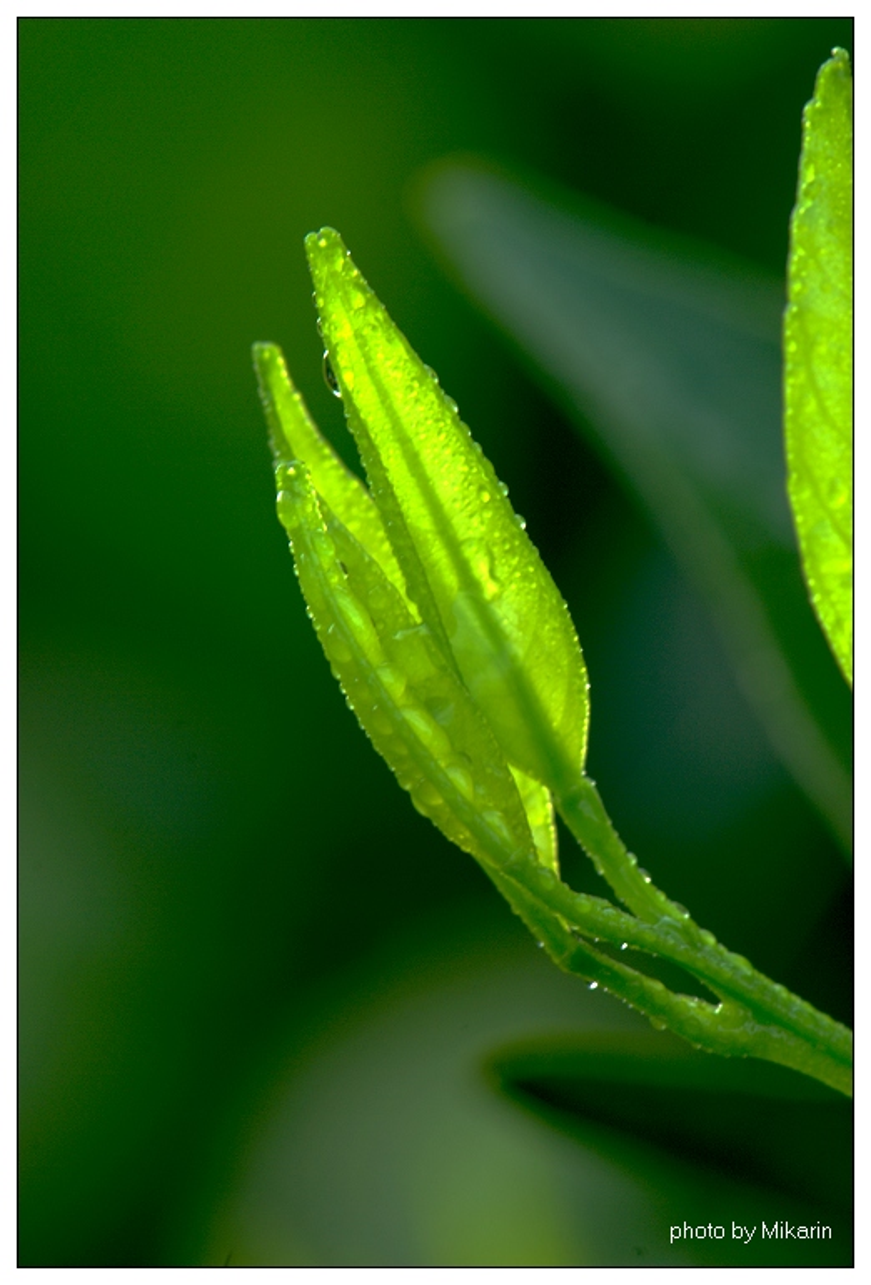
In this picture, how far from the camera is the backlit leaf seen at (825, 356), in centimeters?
9.2 cm
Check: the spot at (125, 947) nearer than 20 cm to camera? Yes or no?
yes
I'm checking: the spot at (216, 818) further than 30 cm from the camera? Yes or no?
no
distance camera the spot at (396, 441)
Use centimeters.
8.4 cm
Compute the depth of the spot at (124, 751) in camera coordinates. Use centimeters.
13.6 cm
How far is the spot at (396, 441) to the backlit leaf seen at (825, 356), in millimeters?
24 mm
